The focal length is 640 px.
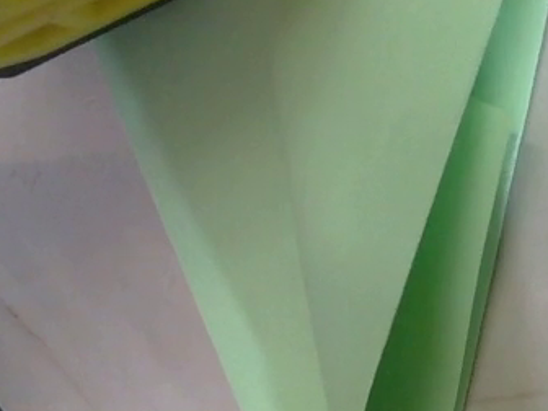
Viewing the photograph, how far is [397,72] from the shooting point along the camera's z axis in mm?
78

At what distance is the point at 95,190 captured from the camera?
152 millimetres

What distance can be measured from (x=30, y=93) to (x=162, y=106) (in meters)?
0.066

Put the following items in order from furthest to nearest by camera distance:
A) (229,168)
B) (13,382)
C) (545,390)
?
1. (13,382)
2. (229,168)
3. (545,390)

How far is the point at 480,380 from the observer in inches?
2.91

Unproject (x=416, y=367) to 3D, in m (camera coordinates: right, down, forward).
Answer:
(0.019, 0.021, 0.081)

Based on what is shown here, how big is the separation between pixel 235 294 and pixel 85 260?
64mm

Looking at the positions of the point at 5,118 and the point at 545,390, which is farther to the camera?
the point at 5,118

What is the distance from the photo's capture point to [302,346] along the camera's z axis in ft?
0.329

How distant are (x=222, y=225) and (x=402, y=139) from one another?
0.044 meters

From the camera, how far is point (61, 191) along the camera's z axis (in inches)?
6.64

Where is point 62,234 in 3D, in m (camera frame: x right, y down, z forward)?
(-0.054, 0.008, 0.173)

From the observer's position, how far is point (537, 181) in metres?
0.065

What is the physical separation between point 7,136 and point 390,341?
147 mm

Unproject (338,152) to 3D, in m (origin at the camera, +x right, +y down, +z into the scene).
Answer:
(0.009, -0.007, 0.089)

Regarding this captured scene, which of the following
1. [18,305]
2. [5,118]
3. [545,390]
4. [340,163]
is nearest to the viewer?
[545,390]

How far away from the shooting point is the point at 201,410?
129mm

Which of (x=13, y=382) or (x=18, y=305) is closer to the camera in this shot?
(x=18, y=305)

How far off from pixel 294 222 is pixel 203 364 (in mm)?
43

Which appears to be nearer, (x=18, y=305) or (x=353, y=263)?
(x=353, y=263)

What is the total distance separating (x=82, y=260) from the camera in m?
0.165

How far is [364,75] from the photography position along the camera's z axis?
83 millimetres

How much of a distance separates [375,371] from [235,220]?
0.120 ft
